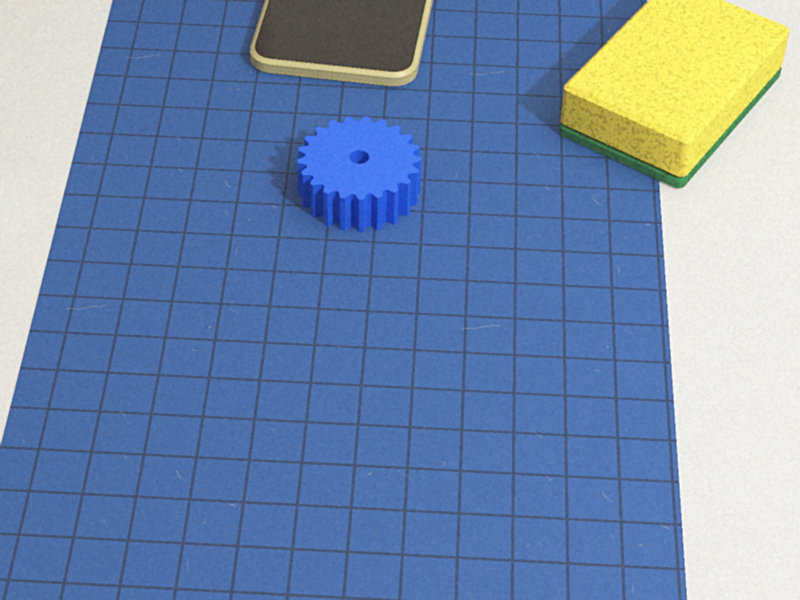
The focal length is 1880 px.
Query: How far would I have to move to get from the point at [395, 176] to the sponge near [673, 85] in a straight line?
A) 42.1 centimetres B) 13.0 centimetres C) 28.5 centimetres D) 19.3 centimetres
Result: B) 13.0 centimetres
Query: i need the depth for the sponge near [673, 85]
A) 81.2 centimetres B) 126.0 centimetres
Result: A) 81.2 centimetres
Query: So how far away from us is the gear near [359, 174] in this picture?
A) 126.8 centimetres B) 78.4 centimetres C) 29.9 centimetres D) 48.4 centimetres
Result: B) 78.4 centimetres
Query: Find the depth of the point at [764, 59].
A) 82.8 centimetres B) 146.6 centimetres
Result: A) 82.8 centimetres
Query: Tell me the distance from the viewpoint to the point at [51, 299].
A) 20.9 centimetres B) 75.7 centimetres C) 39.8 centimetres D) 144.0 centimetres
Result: B) 75.7 centimetres
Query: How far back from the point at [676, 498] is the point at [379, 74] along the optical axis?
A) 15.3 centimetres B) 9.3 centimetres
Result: A) 15.3 centimetres
